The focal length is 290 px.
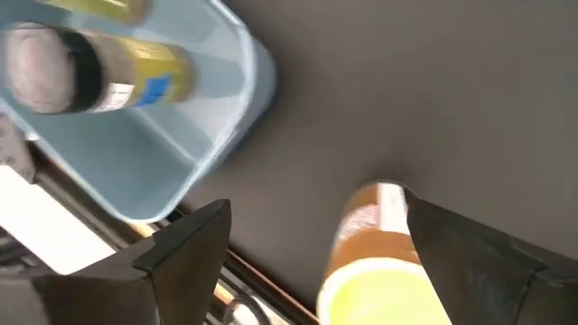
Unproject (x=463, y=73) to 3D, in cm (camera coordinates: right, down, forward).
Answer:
(11.5, -6.1, 19.4)

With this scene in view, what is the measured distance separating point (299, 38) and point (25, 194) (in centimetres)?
37.2

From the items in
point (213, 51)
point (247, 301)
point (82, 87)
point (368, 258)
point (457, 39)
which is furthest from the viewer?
point (247, 301)

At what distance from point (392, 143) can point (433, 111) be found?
0.115ft

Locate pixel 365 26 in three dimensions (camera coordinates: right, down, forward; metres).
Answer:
(0.052, -0.097, 0.204)

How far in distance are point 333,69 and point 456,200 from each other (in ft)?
0.43

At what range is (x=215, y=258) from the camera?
91mm

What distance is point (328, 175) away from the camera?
0.24 m

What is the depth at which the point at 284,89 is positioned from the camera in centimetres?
23.1

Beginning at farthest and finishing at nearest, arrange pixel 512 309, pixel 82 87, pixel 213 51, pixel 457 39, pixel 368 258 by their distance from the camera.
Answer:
pixel 213 51
pixel 457 39
pixel 82 87
pixel 368 258
pixel 512 309

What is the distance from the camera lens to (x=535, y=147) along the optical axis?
19.2 cm

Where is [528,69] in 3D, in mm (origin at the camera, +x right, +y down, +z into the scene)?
(151, -61, 183)

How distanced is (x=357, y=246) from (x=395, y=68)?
13.1 cm

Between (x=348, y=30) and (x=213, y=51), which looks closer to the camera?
(x=348, y=30)

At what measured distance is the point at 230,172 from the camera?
0.855 ft

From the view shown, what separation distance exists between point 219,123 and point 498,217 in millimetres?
226

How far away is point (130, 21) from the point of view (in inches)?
9.63

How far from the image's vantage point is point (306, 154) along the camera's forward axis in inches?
9.35

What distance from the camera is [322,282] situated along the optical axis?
0.26m

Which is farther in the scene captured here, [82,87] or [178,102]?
[178,102]

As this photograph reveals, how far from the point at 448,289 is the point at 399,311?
0.172ft

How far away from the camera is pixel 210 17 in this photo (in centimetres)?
22.9
